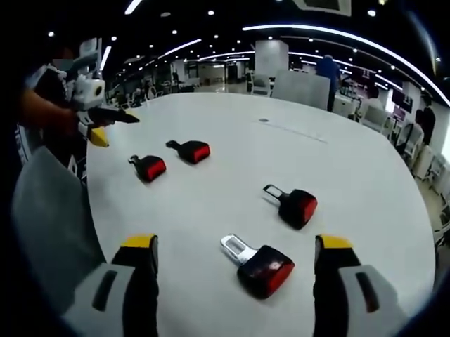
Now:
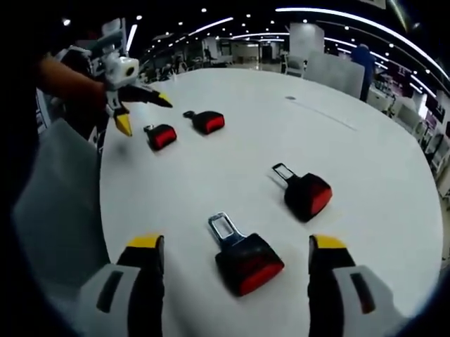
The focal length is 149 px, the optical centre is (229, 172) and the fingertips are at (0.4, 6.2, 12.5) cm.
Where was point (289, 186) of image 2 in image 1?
[281, 203]
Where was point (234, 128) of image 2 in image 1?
[219, 155]
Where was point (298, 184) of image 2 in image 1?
[288, 200]
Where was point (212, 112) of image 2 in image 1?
[197, 142]
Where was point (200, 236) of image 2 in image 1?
[215, 257]
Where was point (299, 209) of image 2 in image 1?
[293, 220]
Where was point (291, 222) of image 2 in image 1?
[288, 232]
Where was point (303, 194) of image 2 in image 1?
[295, 207]
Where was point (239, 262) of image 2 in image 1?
[258, 269]
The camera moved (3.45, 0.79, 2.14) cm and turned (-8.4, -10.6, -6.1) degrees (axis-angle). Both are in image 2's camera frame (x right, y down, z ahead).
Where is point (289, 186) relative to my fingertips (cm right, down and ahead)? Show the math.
Match in image 1: (281, 203)
Lens distortion: small
With the camera's turn undone = (281, 203) rotated by (8.4, 10.6, 6.1) degrees = (310, 190)
Disparity in x = 310 - 289 = 21 px
Pixels from centre = 310 - 229 = 81 px
Depth = (focal length × move right - pixels from centre × move ahead) / disparity = (149 × 3.45 - 81 × 2.14) / 21 = (514.05 - 173.34) / 21 = 340.71 / 21 = 16.2 cm
Right of the camera ≈ 6.9 cm
Down from the camera ≈ 1.7 cm
Offset = (right, down, depth) - fingertips = (6.9, 1.7, 16.2) - (0.4, 6.2, 12.5) = (6.5, -4.5, 3.7) cm
Would the fingertips close on that exact spot? no
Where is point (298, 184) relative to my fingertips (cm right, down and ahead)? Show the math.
Match in image 1: (288, 200)
Lens distortion: small
With the camera's turn undone = (288, 200) rotated by (8.4, 10.6, 6.1) degrees = (319, 187)
Disparity in x = 319 - 298 = 21 px
Pixels from centre = 319 - 229 = 90 px
Depth = (focal length × move right - pixels from centre × move ahead) / disparity = (149 × 3.45 - 90 × 2.14) / 21 = (514.05 - 192.6) / 21 = 321.45 / 21 = 15.3 cm
Right of the camera ≈ 7.6 cm
Down from the camera ≈ 1.4 cm
Offset = (right, down, depth) - fingertips = (7.6, 1.4, 15.3) - (0.4, 6.2, 12.5) = (7.2, -4.8, 2.8) cm
Would the fingertips close on that exact spot? no
